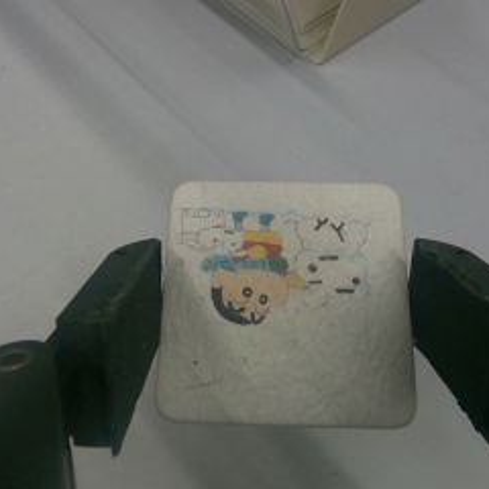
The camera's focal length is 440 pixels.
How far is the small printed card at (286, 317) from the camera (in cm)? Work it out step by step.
True size ≈ 4.8 cm
Opposite edges: (285, 423), (288, 183)
Apparent size = sqrt((288 - 285)^2 + (423 - 183)^2) = 240 px
Distance from the camera = focal length * true size / apparent size = 440 * 4.8 / 240 = 8.8 cm
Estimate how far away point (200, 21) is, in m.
0.239
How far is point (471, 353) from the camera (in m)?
0.073
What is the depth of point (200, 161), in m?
0.195
